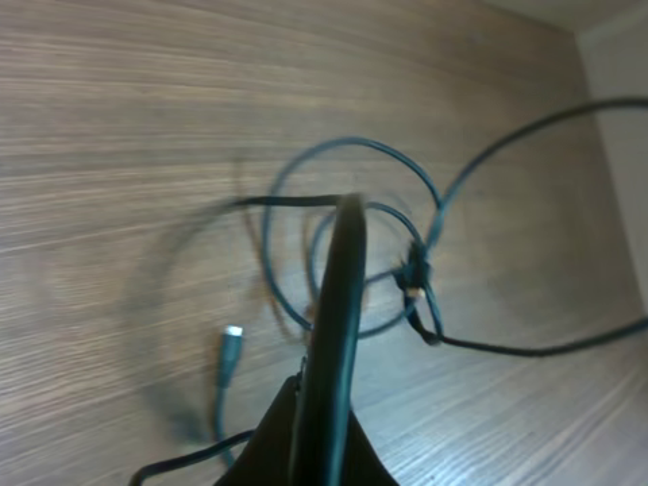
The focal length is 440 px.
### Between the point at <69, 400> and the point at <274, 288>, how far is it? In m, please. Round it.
0.16 m.

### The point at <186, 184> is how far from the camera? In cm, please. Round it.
34 cm.

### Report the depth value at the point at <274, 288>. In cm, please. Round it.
37 cm.

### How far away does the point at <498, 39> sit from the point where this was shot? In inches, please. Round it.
26 in.

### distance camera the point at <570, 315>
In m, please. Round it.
0.65 m.

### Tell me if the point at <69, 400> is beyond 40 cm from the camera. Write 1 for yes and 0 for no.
0

